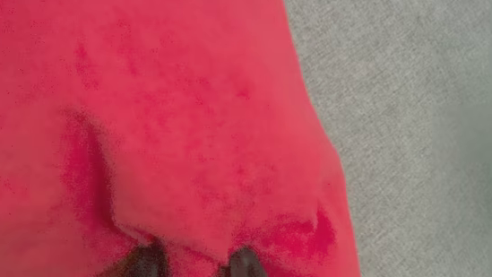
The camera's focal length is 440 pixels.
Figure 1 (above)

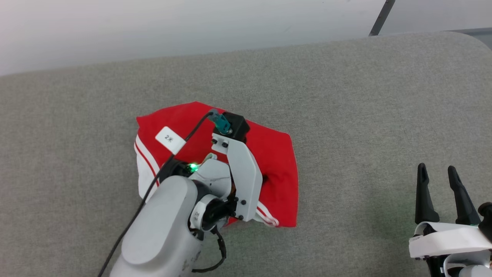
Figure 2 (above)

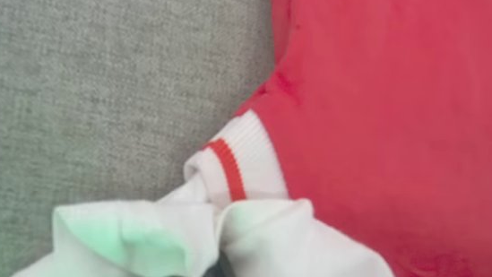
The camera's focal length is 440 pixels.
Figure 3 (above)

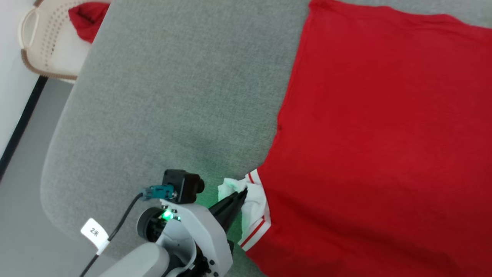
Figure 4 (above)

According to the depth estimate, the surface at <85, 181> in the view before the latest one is 9 centimeters from the camera.
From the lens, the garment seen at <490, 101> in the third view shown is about 16 centimeters away.
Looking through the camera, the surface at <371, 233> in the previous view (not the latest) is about 12 centimeters away.
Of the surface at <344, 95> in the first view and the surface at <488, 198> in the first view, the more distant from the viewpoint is the surface at <488, 198> in the first view.
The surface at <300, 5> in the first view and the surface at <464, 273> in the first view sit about 15 centimeters from each other.
